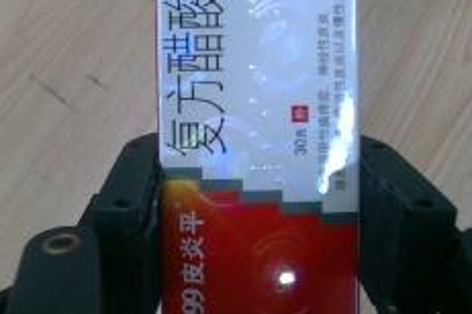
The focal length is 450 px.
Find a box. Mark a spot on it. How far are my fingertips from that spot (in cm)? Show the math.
Where the fingertips would meet: pixel (246, 172), depth ≈ 11.4 cm
Box: pixel (258, 66), depth ≈ 9.0 cm
Ahead = object depth - fingertip depth = 9.0 - 11.4 = -2.4 cm
Right of the fingertips ≈ 0.0 cm
Down from the fingertips ≈ -2.3 cm
Distance = √(ahead² + right² + down²) = √((-2.4)² + 0.0² + (-2.3)²) = 3.3 cm
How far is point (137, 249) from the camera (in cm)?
7.5
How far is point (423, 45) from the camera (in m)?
0.231
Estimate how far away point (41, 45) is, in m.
0.266
